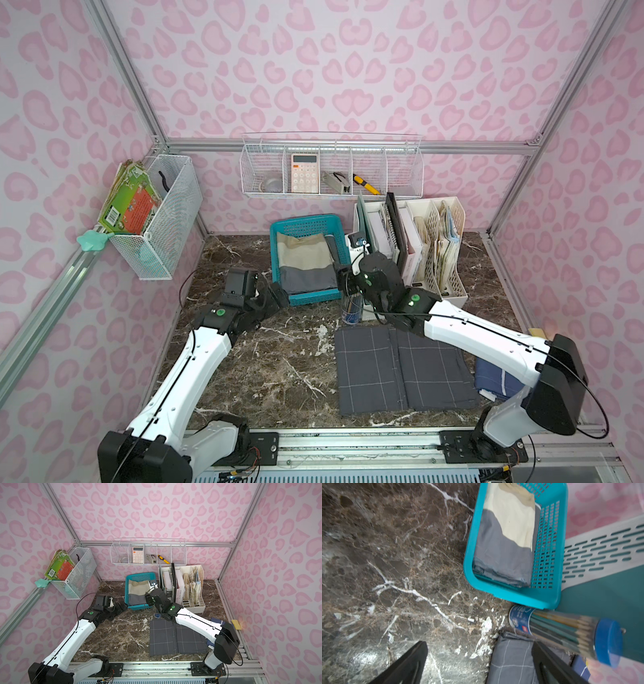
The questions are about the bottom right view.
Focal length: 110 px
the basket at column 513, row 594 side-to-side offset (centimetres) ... right 6.4
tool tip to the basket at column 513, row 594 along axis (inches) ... 4.6
